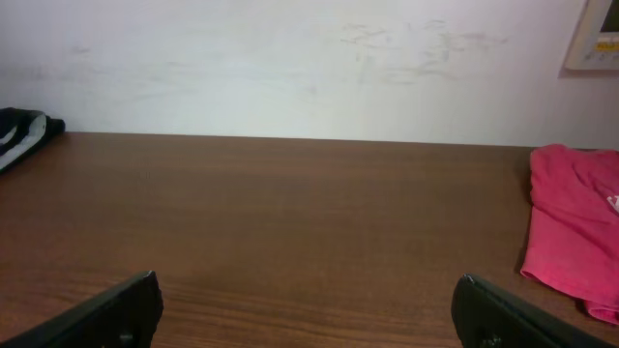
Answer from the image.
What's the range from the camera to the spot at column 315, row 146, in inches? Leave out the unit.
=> 23.7
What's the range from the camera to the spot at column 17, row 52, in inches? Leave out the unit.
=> 25.0
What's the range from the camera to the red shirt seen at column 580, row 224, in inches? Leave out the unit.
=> 14.7
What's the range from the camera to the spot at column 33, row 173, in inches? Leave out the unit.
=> 21.1
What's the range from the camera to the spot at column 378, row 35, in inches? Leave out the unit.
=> 20.9
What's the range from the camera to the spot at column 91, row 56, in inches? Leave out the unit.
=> 24.3
